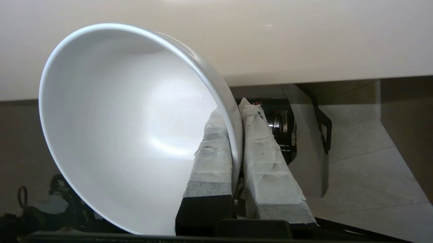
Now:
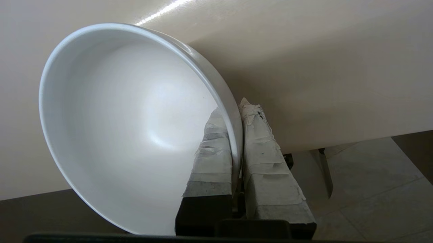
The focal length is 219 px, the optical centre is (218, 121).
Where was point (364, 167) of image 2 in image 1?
[363, 179]
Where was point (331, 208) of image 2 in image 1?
[319, 212]
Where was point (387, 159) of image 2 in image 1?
[388, 176]
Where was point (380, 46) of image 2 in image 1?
out of view
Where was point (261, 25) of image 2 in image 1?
out of view
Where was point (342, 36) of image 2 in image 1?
out of view
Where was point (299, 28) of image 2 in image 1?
out of view
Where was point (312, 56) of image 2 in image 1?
out of view
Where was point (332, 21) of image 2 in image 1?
out of view
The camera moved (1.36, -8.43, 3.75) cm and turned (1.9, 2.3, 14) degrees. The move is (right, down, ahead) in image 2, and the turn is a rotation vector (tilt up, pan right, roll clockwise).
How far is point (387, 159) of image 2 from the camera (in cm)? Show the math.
Same point in image 1: (388, 176)
Lens distortion: small
With the camera's turn undone = (388, 176) rotated by (-1.9, -2.3, -14) degrees = (384, 141)
Shift in y = 141 - 159 = -18 px
Pixels from centre = 141 - 121 = 20 px
Depth = (focal length * move down - pixels from centre * move ahead) / shift = (219 * (-8.43) - 20 * 3.75) / (-18) = (-1846.17 - 75) / (-18) = -1921.17 / (-18) = 106.7 cm
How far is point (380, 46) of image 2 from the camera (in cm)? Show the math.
Same point in image 1: out of view, so can't triangulate
Depth by eye ≈ 13.5 cm
